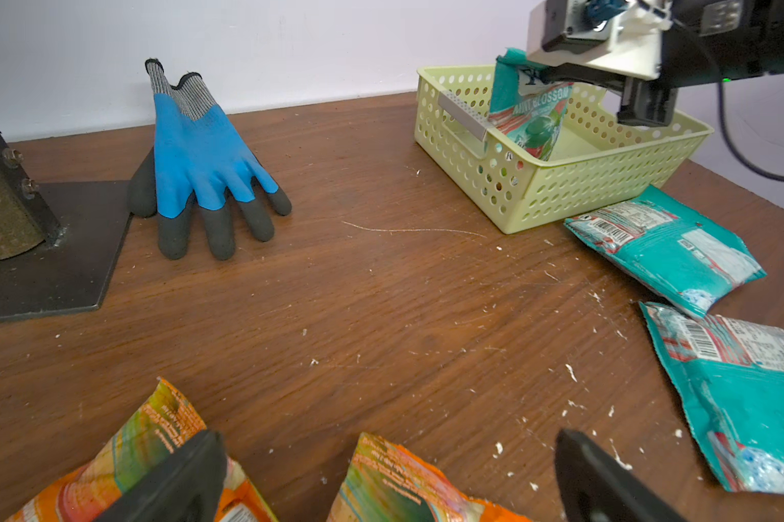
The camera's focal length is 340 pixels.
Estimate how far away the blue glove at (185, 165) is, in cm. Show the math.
Physical size ≈ 12.3 cm
Edges: (129, 206), (236, 130)
Size in pixels = sqrt((236 - 129)^2 + (206 - 130)^2) = 131 px
Distance from the camera = focal length * physical size / size in pixels = 340 * 12.3 / 131 = 31.9 cm
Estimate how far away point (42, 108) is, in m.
0.378
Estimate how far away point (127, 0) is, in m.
0.361
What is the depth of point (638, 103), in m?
0.256
